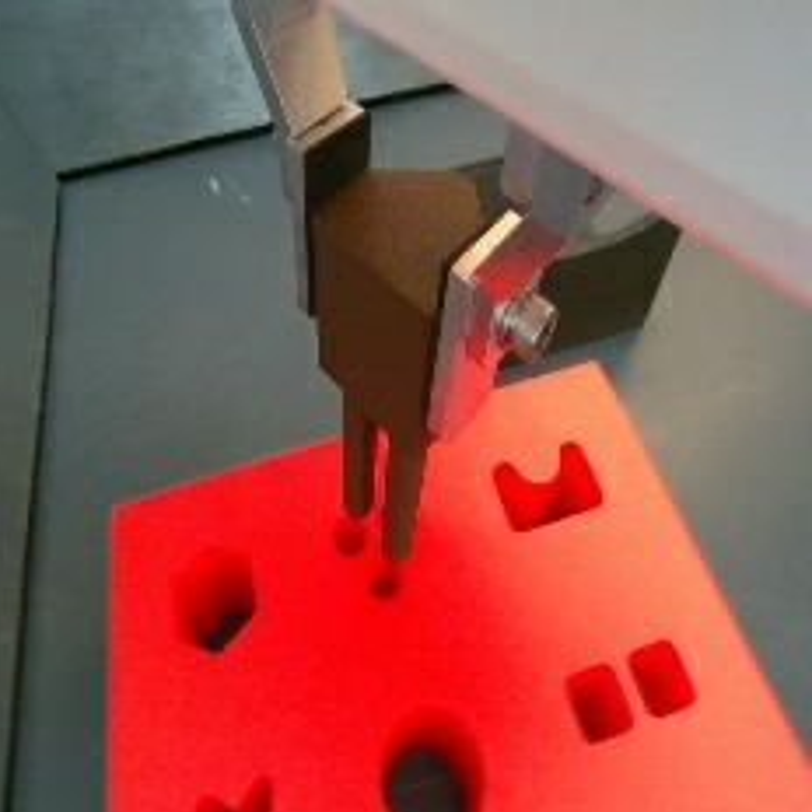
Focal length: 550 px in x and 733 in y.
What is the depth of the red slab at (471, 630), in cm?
20.8
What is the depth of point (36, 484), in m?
0.30
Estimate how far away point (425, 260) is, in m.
0.13
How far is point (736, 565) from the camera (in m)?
0.27
